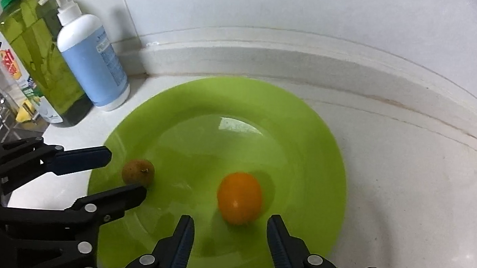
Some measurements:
Depth relative to the camera, the orange at (239, 190) vs the green plate at (203, 130): closer or farther? Closer
is the orange at (239, 190) less than 1.3 centimeters across
(Y/N) N
quick one: in the image, would the green plate at (203, 130) go down or up to get to the orange at (239, 190)? Down
